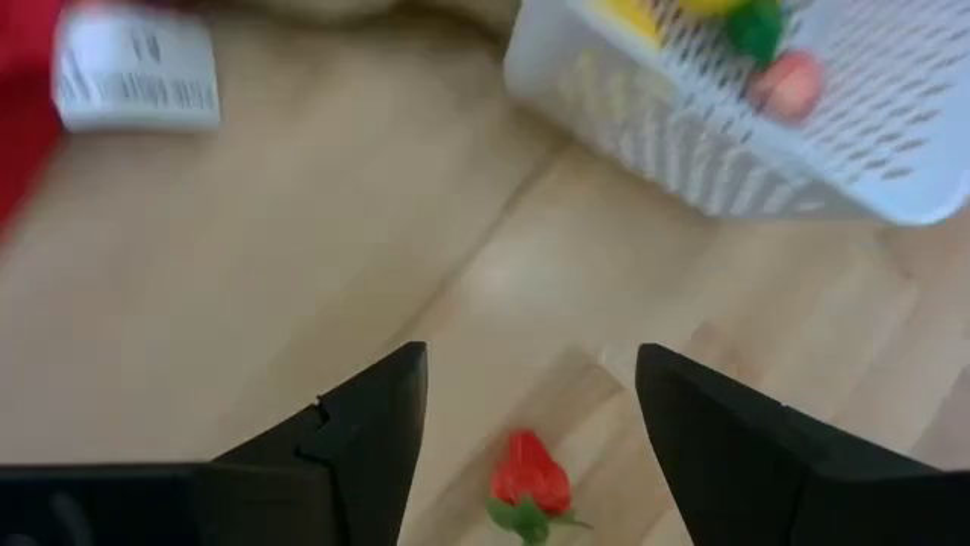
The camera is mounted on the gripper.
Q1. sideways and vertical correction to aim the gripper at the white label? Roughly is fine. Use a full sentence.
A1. The horizontal and vertical correction to target the white label is 14 centimeters to the left and 6 centimeters up.

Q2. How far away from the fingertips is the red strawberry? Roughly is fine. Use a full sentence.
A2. The distance separating the red strawberry from the fingertips is 12 centimeters.

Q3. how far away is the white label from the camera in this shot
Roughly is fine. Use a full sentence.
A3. Judging by eye, the white label is 18 centimeters from the camera.

